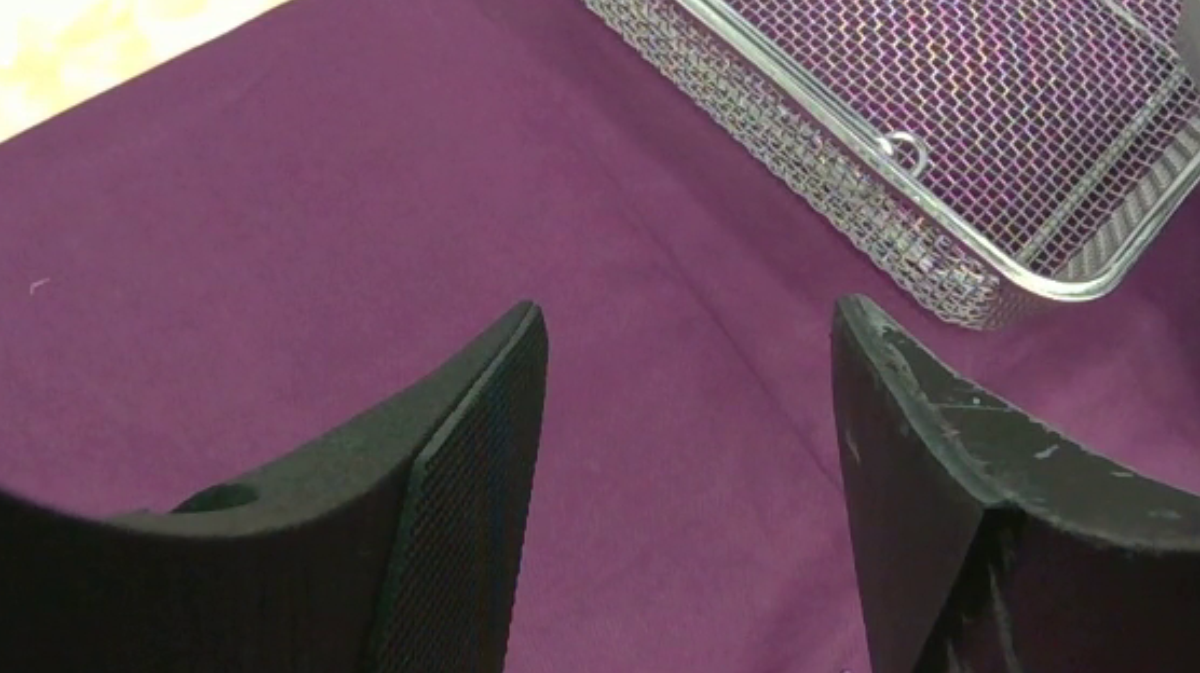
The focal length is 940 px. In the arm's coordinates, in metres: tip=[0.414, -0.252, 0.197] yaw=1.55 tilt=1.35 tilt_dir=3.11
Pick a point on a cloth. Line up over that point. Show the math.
Cloth: at (78, 328)
Spot straight below the gripper: (648, 505)
Gap right in the image: about -0.190 m
Gap up in the image: about 0.051 m
Image right, in the arm's axes = (cos(yaw), sin(yaw)) = (cos(1.55), sin(1.55)) = (0.021, 1.000)
Image up, in the arm's axes = (-sin(yaw), cos(yaw)) = (-1.000, 0.021)
Move = gap right * image right + gap up * image up = -0.190 * (0.021, 1.000) + 0.051 * (-1.000, 0.021) = (-0.055, -0.189) m
New position = tip + move = (0.414, -0.252) + (-0.055, -0.189) = (0.359, -0.441) m
Distance to move = sqrt((-0.055)^2 + (-0.189)^2) = 0.197 m
Lined up to begin with (within 0.02 m)? 0.197 >= 0.02, so no
